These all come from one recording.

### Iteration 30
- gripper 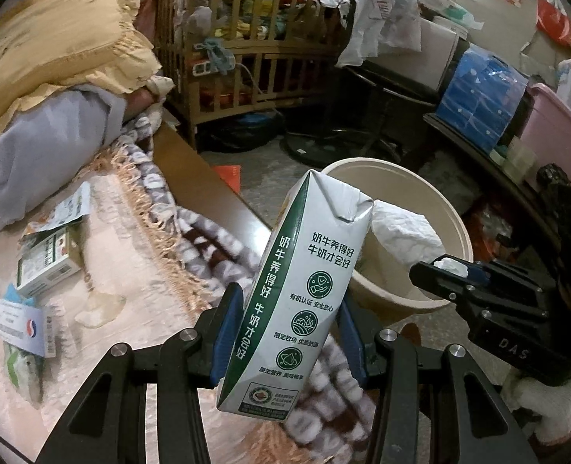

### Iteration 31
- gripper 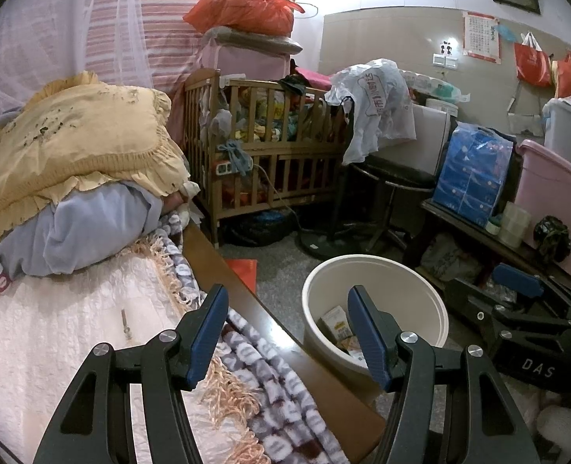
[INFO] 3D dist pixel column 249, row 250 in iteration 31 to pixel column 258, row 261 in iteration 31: 9.6 cm.
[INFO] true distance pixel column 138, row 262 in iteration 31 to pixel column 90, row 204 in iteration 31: 13.5 cm.
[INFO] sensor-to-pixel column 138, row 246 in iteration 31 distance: 40.4 cm.
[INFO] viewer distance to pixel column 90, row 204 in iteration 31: 31.4 cm.
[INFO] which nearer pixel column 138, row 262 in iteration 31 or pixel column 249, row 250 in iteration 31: Pixel column 138, row 262 in iteration 31.
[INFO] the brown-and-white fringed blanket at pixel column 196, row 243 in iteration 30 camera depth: 22.8 cm.
